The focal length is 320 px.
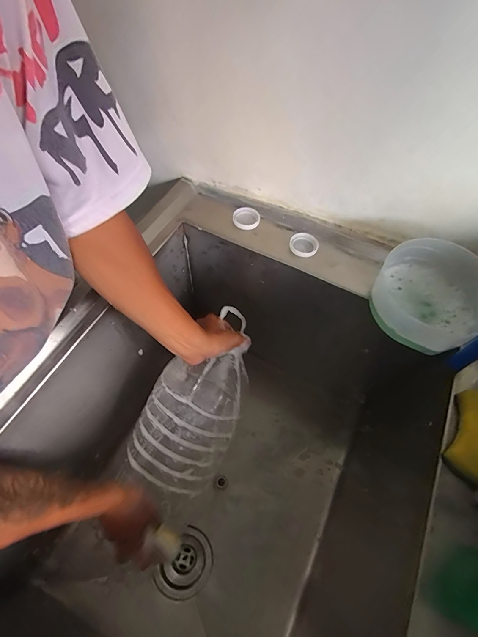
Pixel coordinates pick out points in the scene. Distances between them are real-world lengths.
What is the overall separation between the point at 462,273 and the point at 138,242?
44.6 centimetres

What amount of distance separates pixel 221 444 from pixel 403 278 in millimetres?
392

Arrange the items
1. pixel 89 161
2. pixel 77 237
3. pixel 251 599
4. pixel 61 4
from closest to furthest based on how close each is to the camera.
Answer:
pixel 61 4 → pixel 89 161 → pixel 77 237 → pixel 251 599

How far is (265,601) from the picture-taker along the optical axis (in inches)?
23.56

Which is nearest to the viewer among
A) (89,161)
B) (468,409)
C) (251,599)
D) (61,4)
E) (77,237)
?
(61,4)

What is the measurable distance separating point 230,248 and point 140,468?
395 mm

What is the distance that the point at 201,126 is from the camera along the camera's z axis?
50.4 centimetres

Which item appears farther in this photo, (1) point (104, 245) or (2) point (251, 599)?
(2) point (251, 599)

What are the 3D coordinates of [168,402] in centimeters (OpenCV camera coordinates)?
(-11.4, 13.7, 52.9)

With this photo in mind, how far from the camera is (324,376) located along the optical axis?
761mm

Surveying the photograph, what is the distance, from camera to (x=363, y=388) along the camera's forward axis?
2.367 feet

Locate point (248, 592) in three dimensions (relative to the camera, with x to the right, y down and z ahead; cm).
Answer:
(1.8, 50.8, 60.3)

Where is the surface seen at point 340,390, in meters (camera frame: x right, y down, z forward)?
(0.241, 0.170, 0.770)

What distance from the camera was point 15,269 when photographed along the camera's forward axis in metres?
0.254

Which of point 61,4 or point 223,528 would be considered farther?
point 223,528

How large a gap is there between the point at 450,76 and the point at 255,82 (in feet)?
0.741

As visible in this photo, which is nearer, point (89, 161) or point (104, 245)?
point (89, 161)

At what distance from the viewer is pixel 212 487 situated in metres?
0.689

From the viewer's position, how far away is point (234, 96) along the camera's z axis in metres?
0.445

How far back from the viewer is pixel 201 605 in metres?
0.594

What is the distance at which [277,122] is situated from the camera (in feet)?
1.452

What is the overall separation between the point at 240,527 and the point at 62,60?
0.756 metres

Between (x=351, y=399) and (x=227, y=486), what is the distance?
0.347 m
